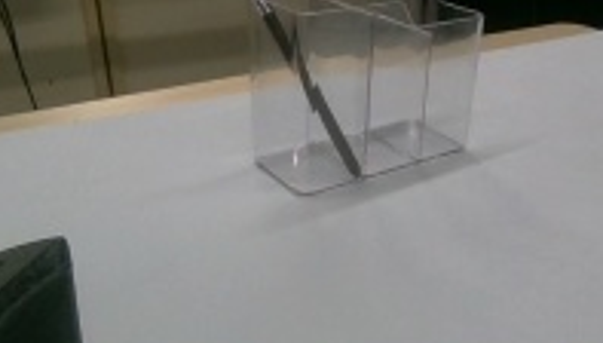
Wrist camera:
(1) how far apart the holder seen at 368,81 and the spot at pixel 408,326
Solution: Approximately 143 mm.
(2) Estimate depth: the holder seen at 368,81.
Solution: Approximately 357 mm.
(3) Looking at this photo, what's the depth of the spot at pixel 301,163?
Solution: Approximately 359 mm.
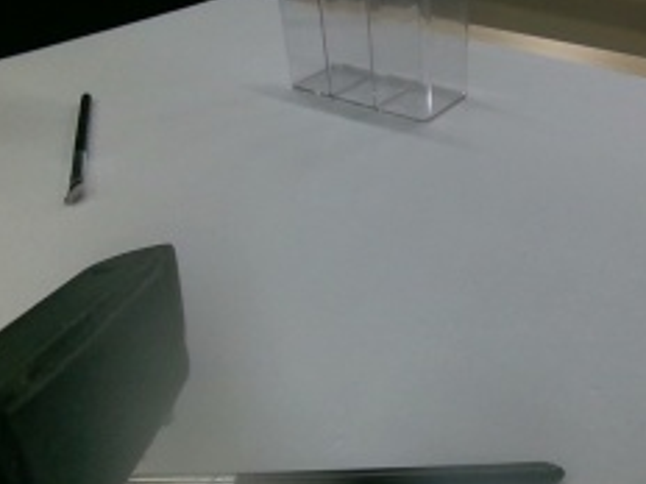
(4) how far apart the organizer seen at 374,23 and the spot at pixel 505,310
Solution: Approximately 221 mm.
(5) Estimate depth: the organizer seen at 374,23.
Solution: Approximately 384 mm.
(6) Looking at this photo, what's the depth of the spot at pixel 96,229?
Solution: Approximately 339 mm.
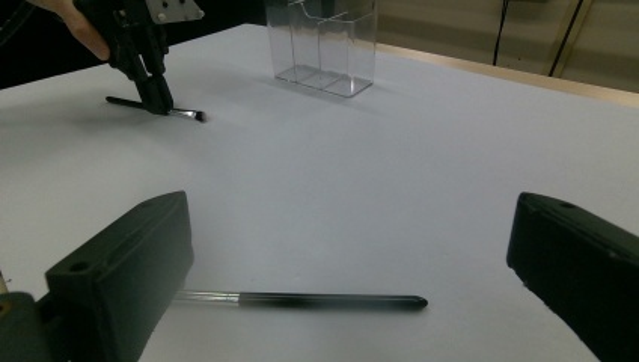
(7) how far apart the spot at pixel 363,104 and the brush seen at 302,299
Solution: Approximately 250 mm.
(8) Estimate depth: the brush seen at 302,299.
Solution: Approximately 183 mm.
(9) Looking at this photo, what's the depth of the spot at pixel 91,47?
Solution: Approximately 309 mm.
